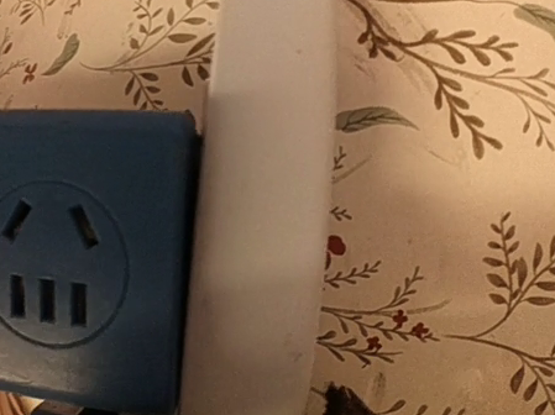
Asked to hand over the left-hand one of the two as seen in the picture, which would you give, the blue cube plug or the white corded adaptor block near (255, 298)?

the blue cube plug

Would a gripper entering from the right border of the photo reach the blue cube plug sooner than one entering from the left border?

no

